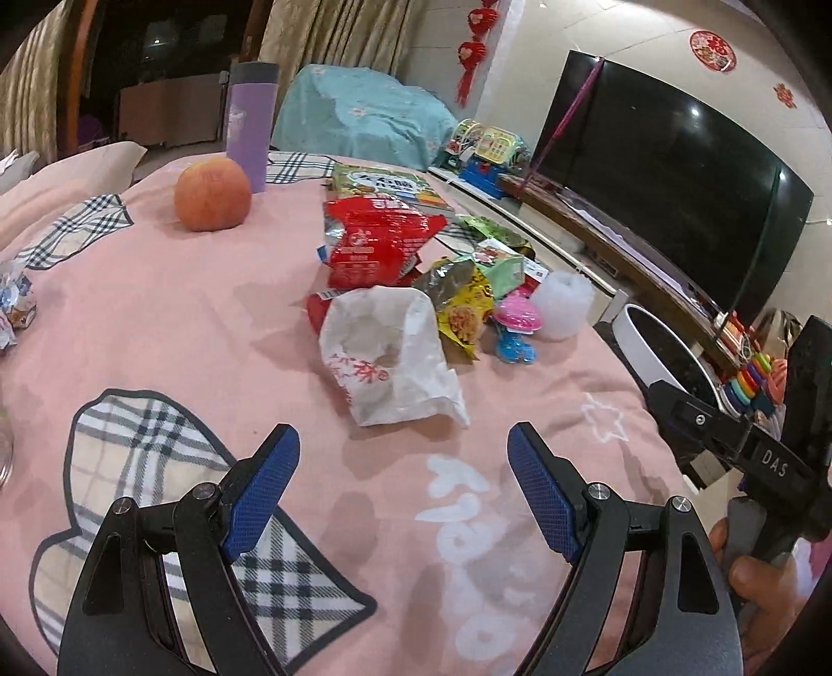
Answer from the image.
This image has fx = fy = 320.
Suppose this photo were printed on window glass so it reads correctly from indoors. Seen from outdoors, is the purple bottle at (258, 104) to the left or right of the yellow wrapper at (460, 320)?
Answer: right
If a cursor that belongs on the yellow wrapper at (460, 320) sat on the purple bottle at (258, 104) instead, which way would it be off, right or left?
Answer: left
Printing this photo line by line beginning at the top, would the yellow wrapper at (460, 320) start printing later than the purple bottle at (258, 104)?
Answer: yes
